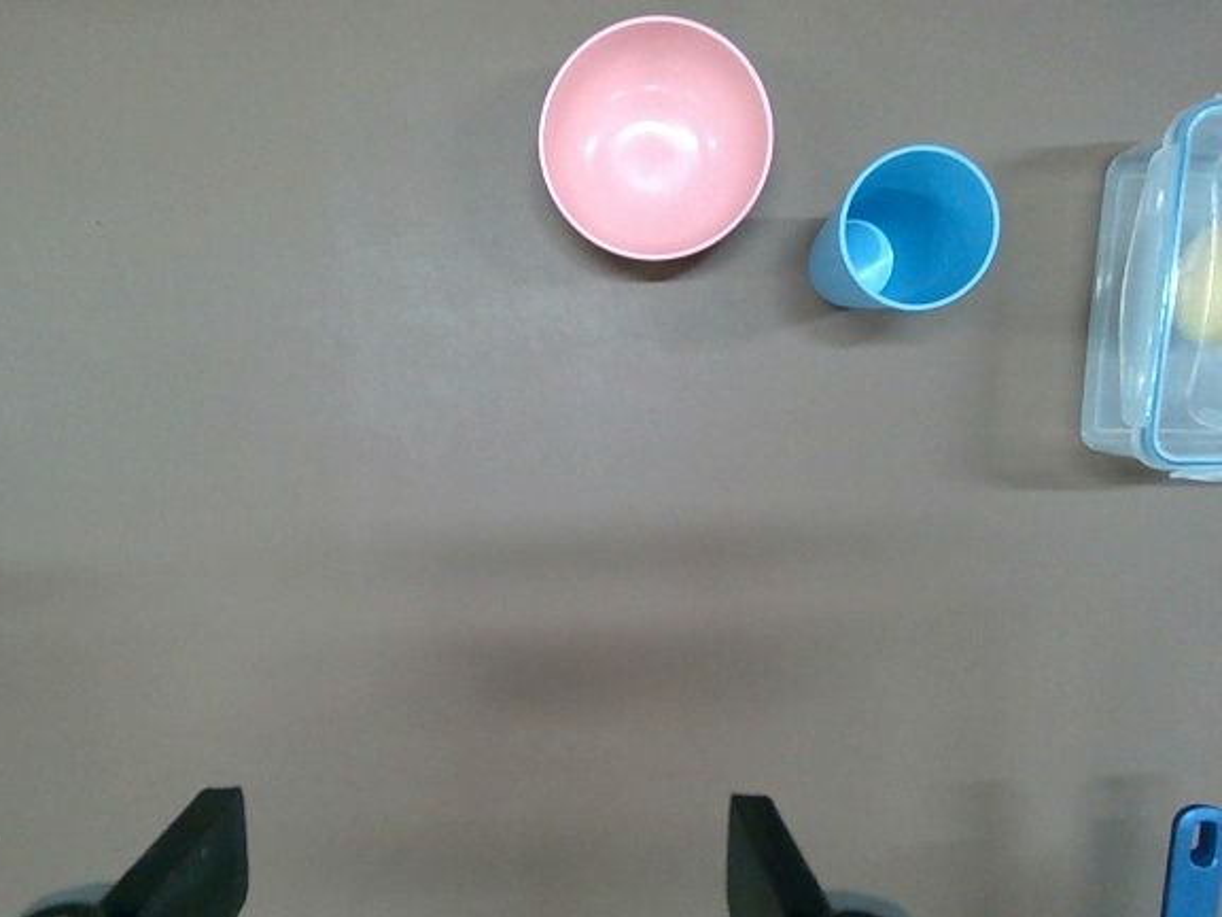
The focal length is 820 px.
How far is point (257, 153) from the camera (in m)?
0.53
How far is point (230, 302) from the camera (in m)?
0.54
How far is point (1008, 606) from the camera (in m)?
0.56
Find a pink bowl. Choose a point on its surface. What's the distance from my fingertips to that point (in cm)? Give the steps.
Where the fingertips would meet: pixel (494, 811), depth ≈ 16.4 cm
Pink bowl: pixel (658, 139), depth ≈ 51.1 cm
Ahead = object depth − fingertip depth = 51.1 − 16.4 = 34.7 cm
Right of the fingertips ≈ 8.0 cm
Down from the fingertips ≈ -29.4 cm
Distance = √(ahead² + right² + down²) = √(34.7² + 8.0² + (-29.4)²) = 46.2 cm
